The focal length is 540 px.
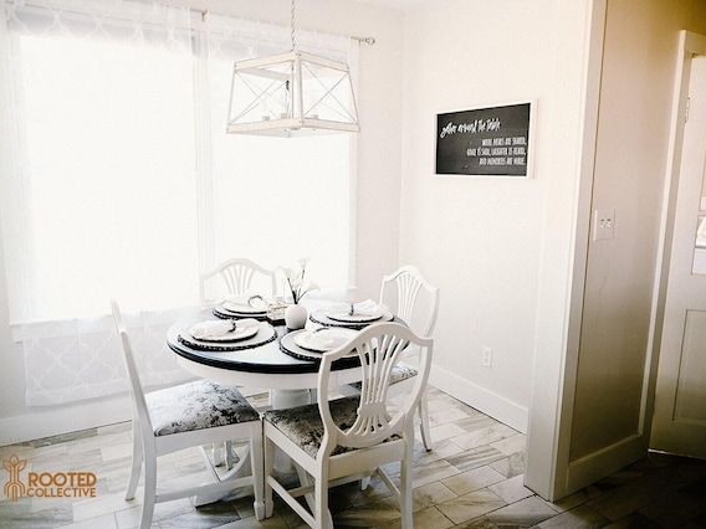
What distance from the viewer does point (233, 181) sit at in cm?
334

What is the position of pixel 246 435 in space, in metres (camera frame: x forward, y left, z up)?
(2.23, 0.44, -0.71)

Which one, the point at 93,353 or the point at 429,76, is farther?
the point at 429,76

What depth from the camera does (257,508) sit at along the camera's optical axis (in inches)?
90.7

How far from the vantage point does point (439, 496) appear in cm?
250

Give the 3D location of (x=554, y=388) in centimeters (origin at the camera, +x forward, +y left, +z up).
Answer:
(239, -91, -55)

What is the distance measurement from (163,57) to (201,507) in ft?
7.75

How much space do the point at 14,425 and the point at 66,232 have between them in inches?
42.7

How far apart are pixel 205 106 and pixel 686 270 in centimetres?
278

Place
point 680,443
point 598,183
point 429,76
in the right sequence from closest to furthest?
point 598,183 < point 680,443 < point 429,76

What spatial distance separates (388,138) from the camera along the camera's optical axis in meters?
3.93

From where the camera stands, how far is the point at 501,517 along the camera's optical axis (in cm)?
234

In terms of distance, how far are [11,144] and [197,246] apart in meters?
1.06

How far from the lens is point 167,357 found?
3.26 meters

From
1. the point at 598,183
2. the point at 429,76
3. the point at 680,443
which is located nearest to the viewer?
the point at 598,183

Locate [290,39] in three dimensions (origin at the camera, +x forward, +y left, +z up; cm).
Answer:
(338, 40, 142)

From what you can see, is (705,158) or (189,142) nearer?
(705,158)

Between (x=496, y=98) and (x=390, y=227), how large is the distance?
1.26m

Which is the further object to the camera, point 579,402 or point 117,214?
point 117,214

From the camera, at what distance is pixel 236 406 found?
7.47 feet

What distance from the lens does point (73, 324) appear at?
2.97 m

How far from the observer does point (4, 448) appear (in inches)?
114

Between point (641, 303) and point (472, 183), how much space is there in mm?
1227
